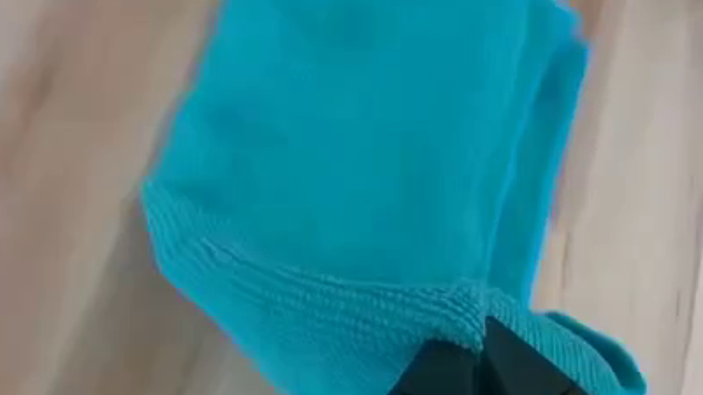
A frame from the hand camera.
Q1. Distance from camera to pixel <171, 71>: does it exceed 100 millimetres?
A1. yes

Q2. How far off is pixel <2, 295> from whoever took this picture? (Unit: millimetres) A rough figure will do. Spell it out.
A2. one hundred sixty-three millimetres

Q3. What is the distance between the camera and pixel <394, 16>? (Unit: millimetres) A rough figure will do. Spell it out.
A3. two hundred twenty millimetres

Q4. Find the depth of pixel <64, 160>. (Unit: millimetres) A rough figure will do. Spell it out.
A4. one hundred seventy-five millimetres

